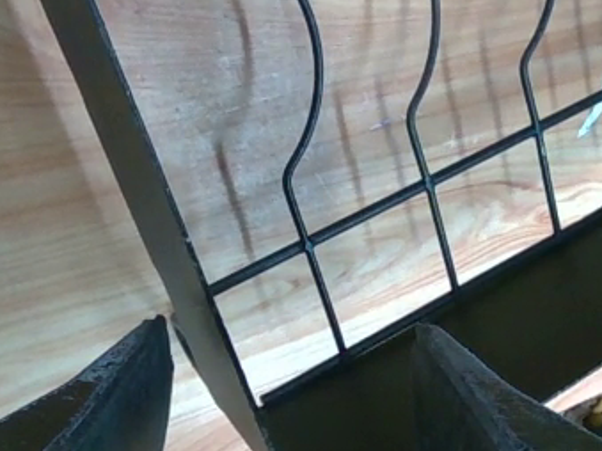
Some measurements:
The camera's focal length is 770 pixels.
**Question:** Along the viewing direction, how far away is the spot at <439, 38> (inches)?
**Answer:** about 8.5 in

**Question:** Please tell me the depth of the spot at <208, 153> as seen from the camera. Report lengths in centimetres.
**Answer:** about 19.6 cm

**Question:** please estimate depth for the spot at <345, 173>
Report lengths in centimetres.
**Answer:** about 21.3 cm

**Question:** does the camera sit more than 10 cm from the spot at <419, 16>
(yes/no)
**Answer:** yes

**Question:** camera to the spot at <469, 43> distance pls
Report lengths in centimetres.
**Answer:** about 22.0 cm

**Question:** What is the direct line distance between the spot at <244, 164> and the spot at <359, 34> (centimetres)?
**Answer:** about 4.6 cm

